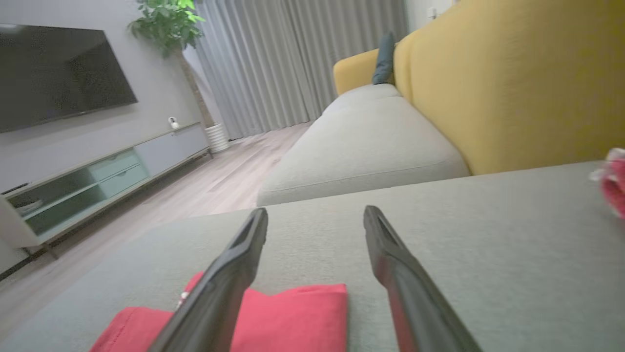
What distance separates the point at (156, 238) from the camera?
49.6cm.
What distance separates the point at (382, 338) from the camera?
18.1cm.
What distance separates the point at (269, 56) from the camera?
356.4cm.
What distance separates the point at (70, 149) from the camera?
192.6cm.
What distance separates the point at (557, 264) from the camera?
19.1cm.
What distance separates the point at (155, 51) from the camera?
290.1cm.
